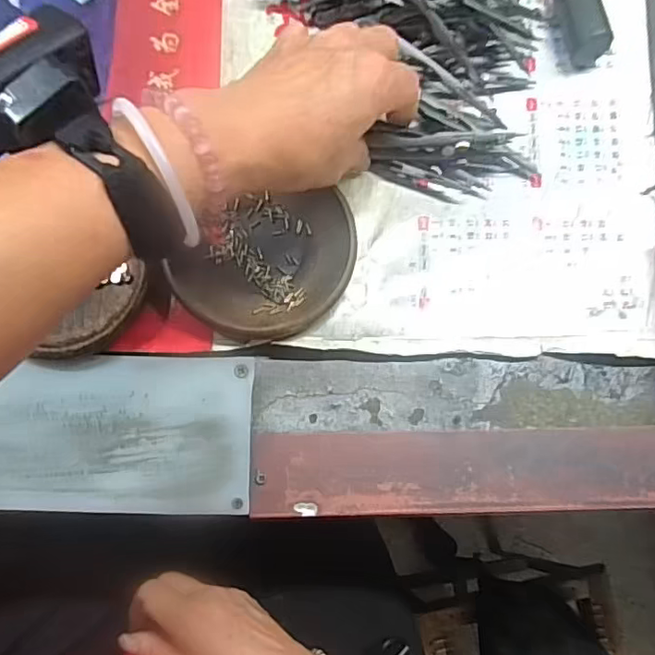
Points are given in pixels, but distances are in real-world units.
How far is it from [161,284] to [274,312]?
0.072 meters

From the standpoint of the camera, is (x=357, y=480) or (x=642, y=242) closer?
(x=357, y=480)

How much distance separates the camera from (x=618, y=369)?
36.2cm

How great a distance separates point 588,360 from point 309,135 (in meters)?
0.213

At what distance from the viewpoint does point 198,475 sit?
312mm

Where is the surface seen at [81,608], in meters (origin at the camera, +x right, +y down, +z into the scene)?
(-0.211, 0.241, 0.425)

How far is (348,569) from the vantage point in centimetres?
57.1

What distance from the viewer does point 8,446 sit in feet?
1.014

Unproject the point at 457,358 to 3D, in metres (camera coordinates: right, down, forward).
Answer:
(0.078, 0.024, 0.355)

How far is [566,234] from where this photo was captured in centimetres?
38.6

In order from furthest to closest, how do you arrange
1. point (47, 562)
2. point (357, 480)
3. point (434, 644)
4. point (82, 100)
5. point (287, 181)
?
point (434, 644)
point (47, 562)
point (357, 480)
point (287, 181)
point (82, 100)

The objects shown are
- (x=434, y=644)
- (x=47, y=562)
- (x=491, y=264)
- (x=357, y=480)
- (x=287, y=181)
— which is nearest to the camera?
(x=287, y=181)

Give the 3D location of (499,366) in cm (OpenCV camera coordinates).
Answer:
(10.4, 2.9, 35.7)

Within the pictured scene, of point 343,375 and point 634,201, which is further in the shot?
point 634,201

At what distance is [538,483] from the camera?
1.094 feet

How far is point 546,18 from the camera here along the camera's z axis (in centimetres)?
43.0

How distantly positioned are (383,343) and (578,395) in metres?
0.123

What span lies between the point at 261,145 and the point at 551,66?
9.55 inches

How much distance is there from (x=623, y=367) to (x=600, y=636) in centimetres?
44.7

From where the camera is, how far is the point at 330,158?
301mm

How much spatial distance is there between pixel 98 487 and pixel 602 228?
1.139ft

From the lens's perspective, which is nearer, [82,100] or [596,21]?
[82,100]

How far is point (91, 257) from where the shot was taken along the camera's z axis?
22.9cm
